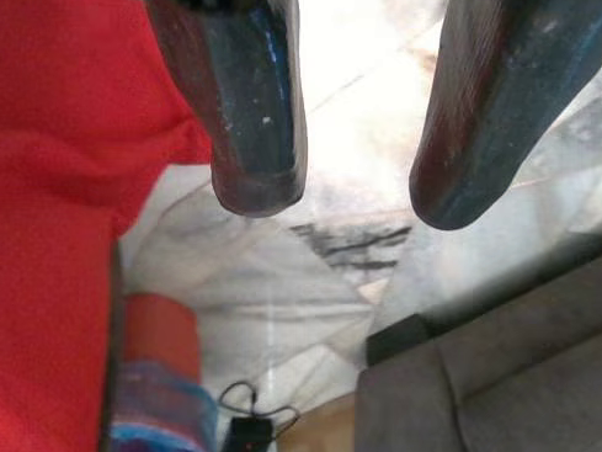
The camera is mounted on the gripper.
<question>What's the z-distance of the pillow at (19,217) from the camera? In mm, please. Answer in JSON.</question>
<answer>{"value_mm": 372}</answer>
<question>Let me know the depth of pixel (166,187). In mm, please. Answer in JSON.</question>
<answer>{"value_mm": 734}</answer>
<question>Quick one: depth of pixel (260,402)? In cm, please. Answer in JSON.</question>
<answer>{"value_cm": 110.7}</answer>
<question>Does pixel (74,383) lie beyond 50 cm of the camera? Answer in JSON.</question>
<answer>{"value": false}</answer>
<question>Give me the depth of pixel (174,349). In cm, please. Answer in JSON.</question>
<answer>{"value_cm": 81.3}</answer>
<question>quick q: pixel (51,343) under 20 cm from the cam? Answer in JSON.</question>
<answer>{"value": false}</answer>
